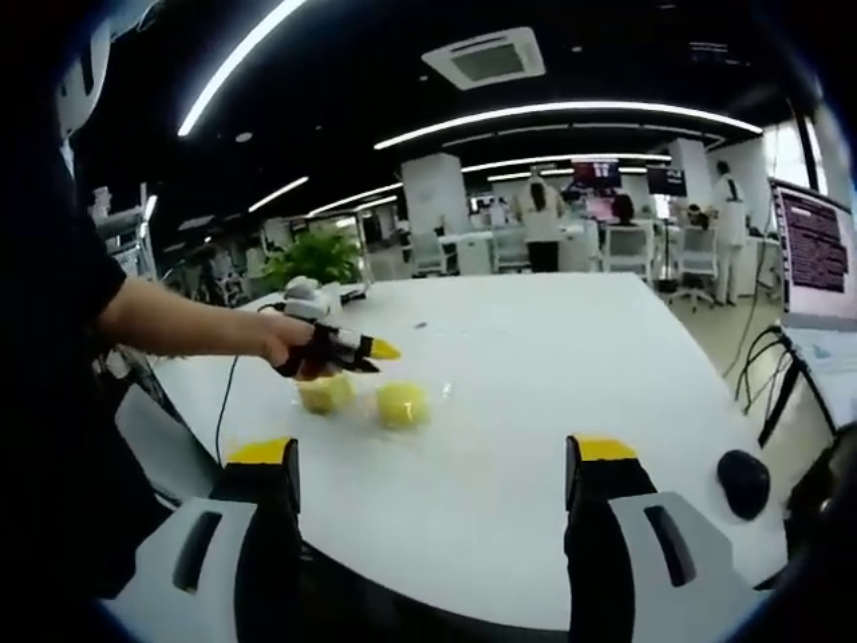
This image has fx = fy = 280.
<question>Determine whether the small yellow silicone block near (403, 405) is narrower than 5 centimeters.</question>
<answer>nope</answer>
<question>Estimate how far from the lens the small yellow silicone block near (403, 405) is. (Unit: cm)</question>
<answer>38.1</answer>
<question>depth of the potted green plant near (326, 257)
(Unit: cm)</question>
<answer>91.9</answer>
